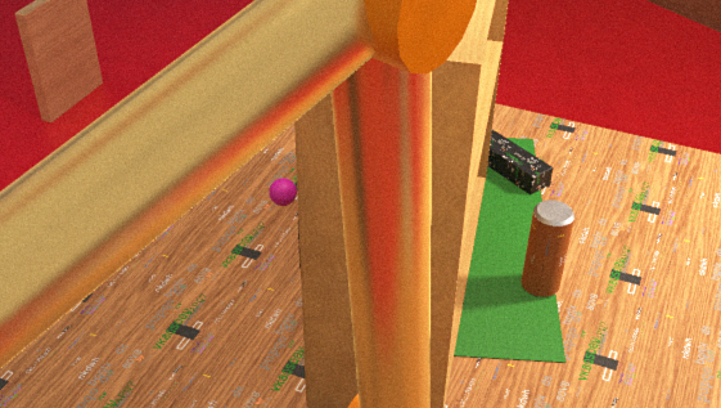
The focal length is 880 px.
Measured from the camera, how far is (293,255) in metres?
1.28

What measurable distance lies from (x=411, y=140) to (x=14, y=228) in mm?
252

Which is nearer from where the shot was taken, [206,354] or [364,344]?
[364,344]

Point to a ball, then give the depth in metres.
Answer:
(283,192), 1.341 metres

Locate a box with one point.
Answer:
[518, 165]

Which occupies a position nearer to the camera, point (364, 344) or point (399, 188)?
point (399, 188)

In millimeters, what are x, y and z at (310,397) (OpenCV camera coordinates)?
(-59, 228, 1040)

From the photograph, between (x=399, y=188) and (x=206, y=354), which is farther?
(x=206, y=354)

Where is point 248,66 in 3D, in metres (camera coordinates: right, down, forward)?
(-0.055, -0.067, 0.435)

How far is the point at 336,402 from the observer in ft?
3.40

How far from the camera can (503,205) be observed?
137.4cm

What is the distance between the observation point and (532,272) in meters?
1.19

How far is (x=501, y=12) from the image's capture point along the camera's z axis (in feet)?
4.09

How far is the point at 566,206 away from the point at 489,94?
0.580 feet

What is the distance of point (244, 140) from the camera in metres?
0.44

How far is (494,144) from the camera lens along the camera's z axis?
1.44 metres

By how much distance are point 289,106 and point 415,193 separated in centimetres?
15.6

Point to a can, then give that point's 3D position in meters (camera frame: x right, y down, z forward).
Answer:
(546, 247), at (0.243, 0.057, 1.154)

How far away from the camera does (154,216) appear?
41.6cm

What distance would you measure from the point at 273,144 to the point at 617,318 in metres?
0.64
